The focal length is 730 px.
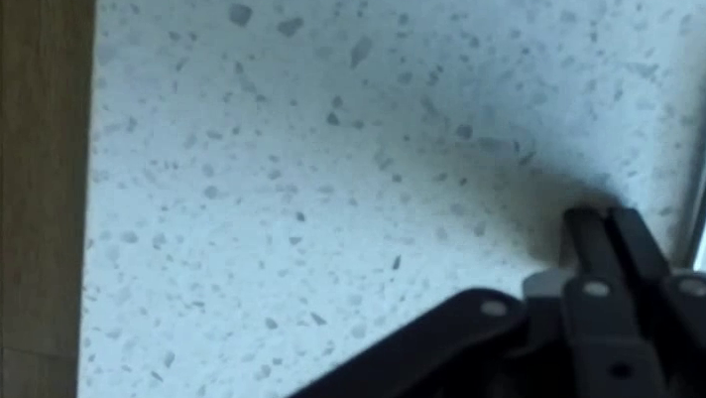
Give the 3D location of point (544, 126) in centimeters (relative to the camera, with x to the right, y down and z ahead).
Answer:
(4.2, -1.6, 15.6)

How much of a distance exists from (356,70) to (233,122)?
3.0 cm

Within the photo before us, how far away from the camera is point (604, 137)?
0.155 meters

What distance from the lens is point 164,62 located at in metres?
0.163

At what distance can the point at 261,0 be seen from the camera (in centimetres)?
15.5

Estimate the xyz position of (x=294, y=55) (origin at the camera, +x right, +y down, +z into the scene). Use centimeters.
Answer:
(-1.2, -3.1, 15.8)

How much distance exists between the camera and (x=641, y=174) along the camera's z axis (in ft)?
0.517

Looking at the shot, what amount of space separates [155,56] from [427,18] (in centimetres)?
5.9

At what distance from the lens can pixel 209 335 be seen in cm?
19.2

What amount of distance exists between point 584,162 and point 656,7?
0.121 ft

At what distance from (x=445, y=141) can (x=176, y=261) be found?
0.236ft

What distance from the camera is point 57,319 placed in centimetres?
136.8

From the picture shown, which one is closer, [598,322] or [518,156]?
[598,322]

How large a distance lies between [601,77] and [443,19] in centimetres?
3.6

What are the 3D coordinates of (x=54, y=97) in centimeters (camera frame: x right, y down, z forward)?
(-44.9, -15.6, 119.6)

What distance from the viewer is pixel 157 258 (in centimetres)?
18.4

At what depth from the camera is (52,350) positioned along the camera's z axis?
1398 mm

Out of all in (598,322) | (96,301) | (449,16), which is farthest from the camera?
(96,301)

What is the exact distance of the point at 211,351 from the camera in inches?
7.64

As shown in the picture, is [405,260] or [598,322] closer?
[598,322]

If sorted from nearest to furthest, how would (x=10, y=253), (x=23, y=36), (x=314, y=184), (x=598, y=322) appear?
(x=598, y=322) → (x=314, y=184) → (x=23, y=36) → (x=10, y=253)

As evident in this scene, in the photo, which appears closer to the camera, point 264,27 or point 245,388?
point 264,27

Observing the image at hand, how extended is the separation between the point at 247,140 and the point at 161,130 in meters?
0.019
